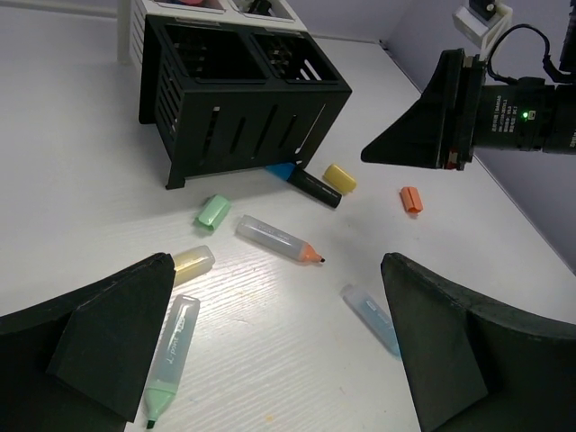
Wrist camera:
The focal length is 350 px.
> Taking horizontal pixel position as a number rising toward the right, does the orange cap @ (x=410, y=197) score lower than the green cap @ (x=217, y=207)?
no
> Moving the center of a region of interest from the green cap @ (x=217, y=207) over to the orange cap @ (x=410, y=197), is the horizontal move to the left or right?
right
